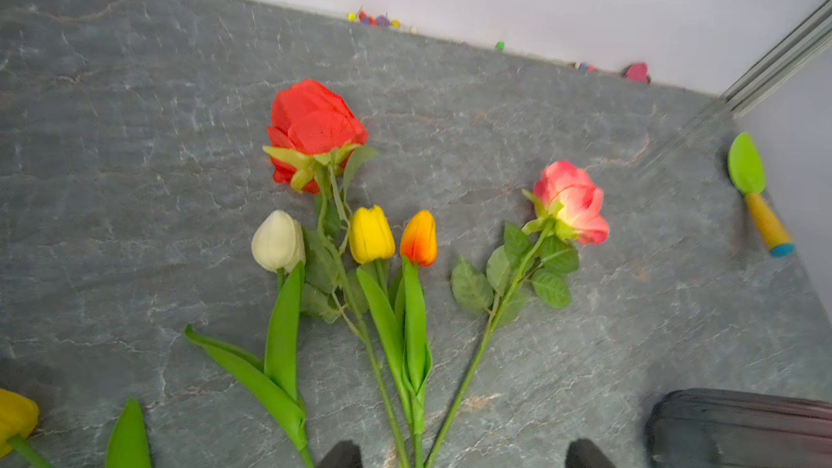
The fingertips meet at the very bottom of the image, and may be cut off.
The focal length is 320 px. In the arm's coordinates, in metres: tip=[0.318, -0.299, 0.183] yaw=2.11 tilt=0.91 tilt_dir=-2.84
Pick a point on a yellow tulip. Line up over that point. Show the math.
Yellow tulip: at (371, 233)
Where the gripper would land: (396, 435)
Gap right in the picture ≈ -0.033 m
Gap up in the picture ≈ 0.140 m
Picture right, in the arm's axes = (cos(yaw), sin(yaw)) = (cos(2.11), sin(2.11)) = (-0.513, 0.858)
Picture up, in the arm's axes = (-sin(yaw), cos(yaw)) = (-0.858, -0.513)
Move = gap right × picture right + gap up × picture up = -0.033 × (-0.513, 0.858) + 0.140 × (-0.858, -0.513) = (-0.103, -0.100) m
New position = tip + move = (0.318, -0.299) + (-0.103, -0.100) = (0.215, -0.399) m
Length of the move = √((-0.103)² + (-0.100)²) = 0.144 m
Lined up before moving (within 0.02 m)? 0.144 ≥ 0.02, so no
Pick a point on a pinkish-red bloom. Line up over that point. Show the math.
Pinkish-red bloom: at (564, 186)
Where the gripper would land: (396, 435)
Gap right in the picture ≈ 0.143 m
Gap up in the picture ≈ 0.207 m
Picture right, in the arm's axes = (cos(yaw), sin(yaw)) = (cos(2.11), sin(2.11)) = (-0.513, 0.858)
Picture up, in the arm's axes = (-sin(yaw), cos(yaw)) = (-0.858, -0.513)
Move = gap right × picture right + gap up × picture up = 0.143 × (-0.513, 0.858) + 0.207 × (-0.858, -0.513) = (-0.251, 0.017) m
New position = tip + move = (0.318, -0.299) + (-0.251, 0.017) = (0.067, -0.282) m
Length of the move = √((-0.251)² + 0.017²) = 0.252 m
Lined up before moving (within 0.02 m)? 0.252 ≥ 0.02, so no
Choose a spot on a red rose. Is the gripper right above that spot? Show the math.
Red rose: at (314, 122)
Where the gripper would land: (396, 435)
Gap right in the picture ≈ -0.088 m
Gap up in the picture ≈ 0.218 m
Picture right, in the arm's axes = (cos(yaw), sin(yaw)) = (cos(2.11), sin(2.11)) = (-0.513, 0.858)
Picture up, in the arm's axes = (-sin(yaw), cos(yaw)) = (-0.858, -0.513)
Move = gap right × picture right + gap up × picture up = -0.088 × (-0.513, 0.858) + 0.218 × (-0.858, -0.513) = (-0.142, -0.187) m
New position = tip + move = (0.318, -0.299) + (-0.142, -0.187) = (0.176, -0.486) m
Length of the move = √((-0.142)² + (-0.187)²) = 0.235 m
Lined up (within 0.02 m)? 0.235 ≥ 0.02, so no
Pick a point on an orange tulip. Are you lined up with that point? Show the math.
Orange tulip: at (418, 241)
Where the gripper would land: (396, 435)
Gap right in the picture ≈ 0.006 m
Gap up in the picture ≈ 0.141 m
Picture right, in the arm's axes = (cos(yaw), sin(yaw)) = (cos(2.11), sin(2.11)) = (-0.513, 0.858)
Picture up, in the arm's axes = (-sin(yaw), cos(yaw)) = (-0.858, -0.513)
Move = gap right × picture right + gap up × picture up = 0.006 × (-0.513, 0.858) + 0.141 × (-0.858, -0.513) = (-0.124, -0.067) m
New position = tip + move = (0.318, -0.299) + (-0.124, -0.067) = (0.194, -0.366) m
Length of the move = √((-0.124)² + (-0.067)²) = 0.141 m
Lined up (within 0.02 m)? 0.141 ≥ 0.02, so no
